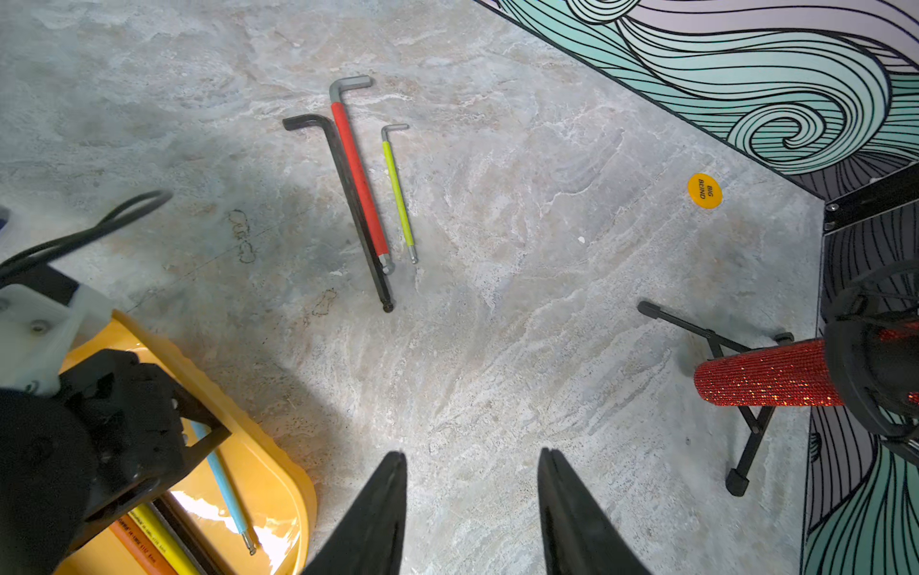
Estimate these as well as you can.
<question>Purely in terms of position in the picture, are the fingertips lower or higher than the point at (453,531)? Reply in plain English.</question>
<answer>In the picture, the fingertips appear higher than the point at (453,531).</answer>
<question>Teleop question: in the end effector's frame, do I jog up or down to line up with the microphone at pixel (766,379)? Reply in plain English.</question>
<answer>In the gripper's own frame, the vertical direction toward the microphone at pixel (766,379) is down.</answer>
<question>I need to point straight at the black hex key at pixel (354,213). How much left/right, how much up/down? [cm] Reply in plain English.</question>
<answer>11.6 cm left and 0.1 cm up in the gripper's frame.</answer>
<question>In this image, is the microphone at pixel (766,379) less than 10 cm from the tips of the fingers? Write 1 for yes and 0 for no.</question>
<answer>0</answer>
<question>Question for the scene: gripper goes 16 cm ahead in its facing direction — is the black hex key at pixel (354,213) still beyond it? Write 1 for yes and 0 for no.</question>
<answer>1</answer>
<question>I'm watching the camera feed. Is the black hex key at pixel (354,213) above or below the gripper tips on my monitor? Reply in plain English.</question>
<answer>In the 2D image, the black hex key at pixel (354,213) is above the gripper tips.</answer>
